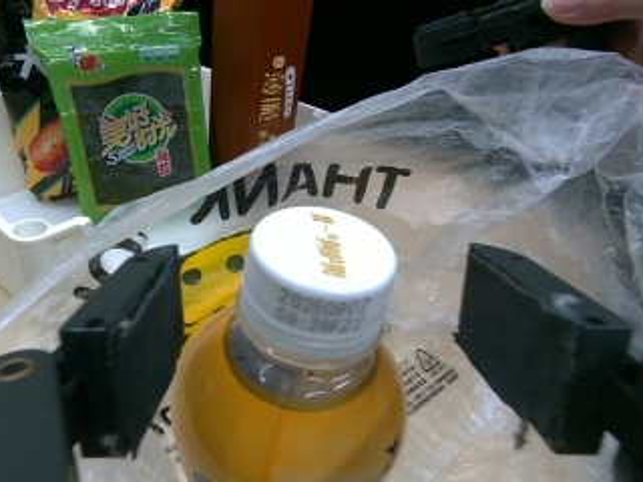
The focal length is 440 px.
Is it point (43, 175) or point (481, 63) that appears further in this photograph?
point (43, 175)

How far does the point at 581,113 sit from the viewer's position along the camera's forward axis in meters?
0.223

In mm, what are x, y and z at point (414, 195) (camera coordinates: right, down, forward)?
(52, -25, 248)

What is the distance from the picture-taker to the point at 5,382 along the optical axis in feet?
0.186

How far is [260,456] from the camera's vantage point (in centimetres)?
8.8

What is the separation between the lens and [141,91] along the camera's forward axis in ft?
1.005

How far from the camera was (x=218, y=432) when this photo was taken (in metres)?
0.093

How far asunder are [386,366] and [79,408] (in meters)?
0.067

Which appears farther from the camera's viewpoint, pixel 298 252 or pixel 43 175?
pixel 43 175

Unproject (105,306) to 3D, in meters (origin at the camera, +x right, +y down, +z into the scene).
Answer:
(-0.035, 0.011, 0.069)

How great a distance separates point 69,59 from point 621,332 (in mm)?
318

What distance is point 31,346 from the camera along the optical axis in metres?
0.162

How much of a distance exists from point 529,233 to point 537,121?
0.189ft

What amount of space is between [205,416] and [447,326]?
248 mm

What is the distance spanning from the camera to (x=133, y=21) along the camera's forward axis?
0.296 meters

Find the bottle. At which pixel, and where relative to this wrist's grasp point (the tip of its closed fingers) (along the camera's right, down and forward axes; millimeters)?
(296, 354), offset (-6, 14, -29)

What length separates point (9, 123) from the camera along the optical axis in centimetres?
32.4
